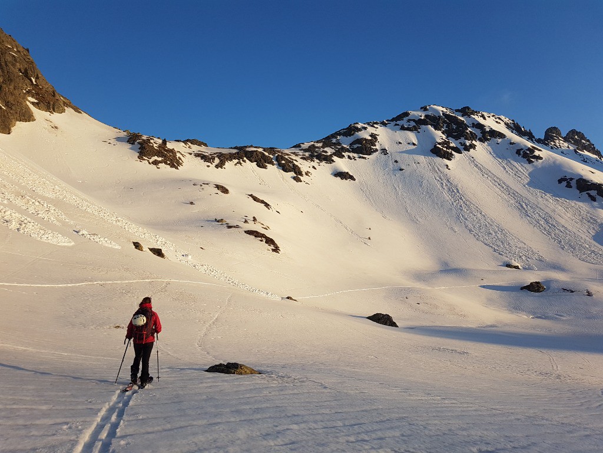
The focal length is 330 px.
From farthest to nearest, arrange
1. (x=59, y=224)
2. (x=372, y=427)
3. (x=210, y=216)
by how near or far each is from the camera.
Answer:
(x=210, y=216)
(x=59, y=224)
(x=372, y=427)

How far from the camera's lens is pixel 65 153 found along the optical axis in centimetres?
5344

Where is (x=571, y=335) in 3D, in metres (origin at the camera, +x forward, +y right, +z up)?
(25.69, 21.09, -8.53)

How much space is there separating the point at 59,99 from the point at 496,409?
8686 cm

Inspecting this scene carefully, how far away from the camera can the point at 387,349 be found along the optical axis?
14453 mm

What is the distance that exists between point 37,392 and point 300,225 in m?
48.8

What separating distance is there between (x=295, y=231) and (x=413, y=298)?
2209 cm

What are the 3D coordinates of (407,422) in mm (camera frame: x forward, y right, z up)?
(5582, 1804, -3324)

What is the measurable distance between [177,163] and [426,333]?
184 feet

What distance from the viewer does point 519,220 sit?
234 ft

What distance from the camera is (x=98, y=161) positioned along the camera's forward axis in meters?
55.4

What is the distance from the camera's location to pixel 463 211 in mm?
73562

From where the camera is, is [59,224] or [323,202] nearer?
[59,224]

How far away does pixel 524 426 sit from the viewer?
20.2 ft

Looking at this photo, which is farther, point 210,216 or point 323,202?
point 323,202

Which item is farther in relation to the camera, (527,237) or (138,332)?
(527,237)

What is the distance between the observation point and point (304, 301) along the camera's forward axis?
26953 mm

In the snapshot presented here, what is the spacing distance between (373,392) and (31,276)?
1576 cm

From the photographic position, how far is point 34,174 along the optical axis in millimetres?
31812

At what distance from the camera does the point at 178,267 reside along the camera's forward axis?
78.6ft

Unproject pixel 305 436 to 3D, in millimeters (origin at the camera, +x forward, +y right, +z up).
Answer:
(4613, 54, -2945)

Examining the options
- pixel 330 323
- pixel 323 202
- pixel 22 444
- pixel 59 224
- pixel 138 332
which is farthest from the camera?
pixel 323 202

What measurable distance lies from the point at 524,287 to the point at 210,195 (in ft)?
147
